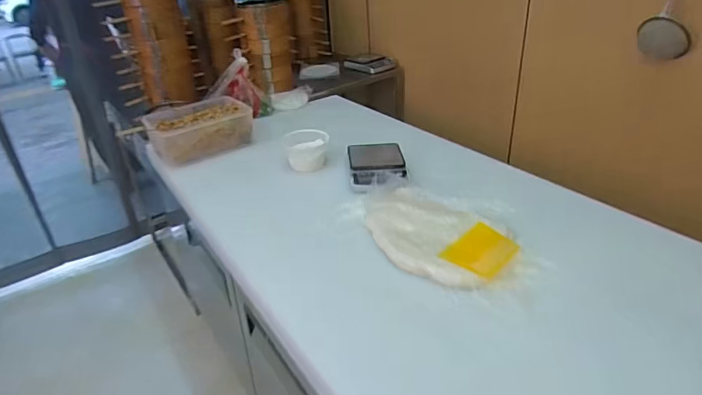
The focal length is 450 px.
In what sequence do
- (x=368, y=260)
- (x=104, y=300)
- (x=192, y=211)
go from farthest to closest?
(x=104, y=300), (x=192, y=211), (x=368, y=260)

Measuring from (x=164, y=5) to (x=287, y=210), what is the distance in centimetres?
98.6

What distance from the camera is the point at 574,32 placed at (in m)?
1.441

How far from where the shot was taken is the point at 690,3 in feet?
3.979

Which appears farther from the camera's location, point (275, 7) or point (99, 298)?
point (99, 298)

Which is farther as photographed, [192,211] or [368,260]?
[192,211]

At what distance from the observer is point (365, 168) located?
120.5 cm

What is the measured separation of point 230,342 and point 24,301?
1314 millimetres

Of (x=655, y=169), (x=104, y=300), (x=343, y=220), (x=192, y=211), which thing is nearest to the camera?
(x=343, y=220)

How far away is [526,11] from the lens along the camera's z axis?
5.061 ft

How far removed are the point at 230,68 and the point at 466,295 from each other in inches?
49.09

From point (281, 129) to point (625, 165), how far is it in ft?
3.772

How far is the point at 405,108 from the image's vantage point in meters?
2.178

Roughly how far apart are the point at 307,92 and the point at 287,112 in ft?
0.497

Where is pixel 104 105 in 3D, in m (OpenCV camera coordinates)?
(-1.203, -0.446, 2.094)

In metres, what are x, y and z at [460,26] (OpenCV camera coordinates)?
(0.427, -0.673, 1.788)

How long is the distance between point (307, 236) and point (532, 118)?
1.040 m

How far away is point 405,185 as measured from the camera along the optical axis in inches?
44.93

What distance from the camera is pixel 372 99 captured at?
2342 millimetres

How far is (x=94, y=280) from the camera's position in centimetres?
223.4

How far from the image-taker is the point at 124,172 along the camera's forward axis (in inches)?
86.29

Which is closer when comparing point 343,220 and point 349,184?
point 343,220

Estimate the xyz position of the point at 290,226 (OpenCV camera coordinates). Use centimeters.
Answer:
(-14.6, 6.9, 107.3)
